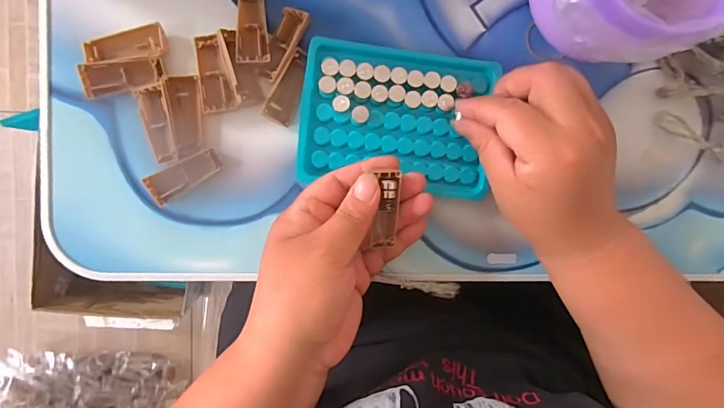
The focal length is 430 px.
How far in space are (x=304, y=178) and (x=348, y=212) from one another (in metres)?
0.06

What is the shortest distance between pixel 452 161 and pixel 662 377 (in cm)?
19.1

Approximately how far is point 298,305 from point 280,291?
0.01m

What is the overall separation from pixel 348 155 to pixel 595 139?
14.9 centimetres

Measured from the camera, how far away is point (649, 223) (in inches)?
13.39

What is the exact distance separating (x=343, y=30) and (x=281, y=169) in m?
0.10

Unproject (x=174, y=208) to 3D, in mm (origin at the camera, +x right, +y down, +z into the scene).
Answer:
(-127, 3, 293)

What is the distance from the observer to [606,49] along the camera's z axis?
25.7 centimetres

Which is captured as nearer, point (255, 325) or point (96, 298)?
point (255, 325)

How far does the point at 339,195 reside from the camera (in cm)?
26.6

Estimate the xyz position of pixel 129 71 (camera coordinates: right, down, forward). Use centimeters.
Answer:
(-15.1, -8.6, 28.2)

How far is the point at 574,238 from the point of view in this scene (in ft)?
0.85

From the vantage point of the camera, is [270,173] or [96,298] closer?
[270,173]

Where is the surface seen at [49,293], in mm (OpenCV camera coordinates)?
(-495, 142, 689)

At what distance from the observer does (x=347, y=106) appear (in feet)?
0.94

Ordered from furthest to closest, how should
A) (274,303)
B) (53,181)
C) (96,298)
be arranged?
(96,298) > (53,181) > (274,303)

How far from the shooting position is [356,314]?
0.882 ft

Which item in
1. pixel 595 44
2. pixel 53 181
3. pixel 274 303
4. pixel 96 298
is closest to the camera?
pixel 274 303

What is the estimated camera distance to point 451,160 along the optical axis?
0.998ft

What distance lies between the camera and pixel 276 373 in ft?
0.72

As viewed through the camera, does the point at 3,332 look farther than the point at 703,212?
Yes

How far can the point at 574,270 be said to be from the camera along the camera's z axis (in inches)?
10.80

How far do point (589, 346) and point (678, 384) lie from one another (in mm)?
52
